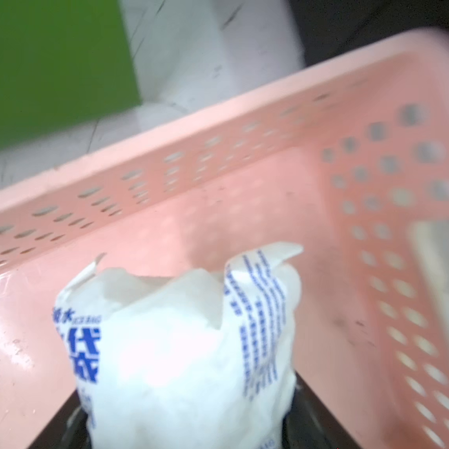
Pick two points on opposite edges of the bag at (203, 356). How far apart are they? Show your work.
True size ≈ 5.8 cm
Opposite edges: (69, 356), (291, 356)
Apparent size = 291 − 69 = 222 px
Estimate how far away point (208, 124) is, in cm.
8.0
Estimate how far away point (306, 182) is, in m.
0.171
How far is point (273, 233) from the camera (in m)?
0.168
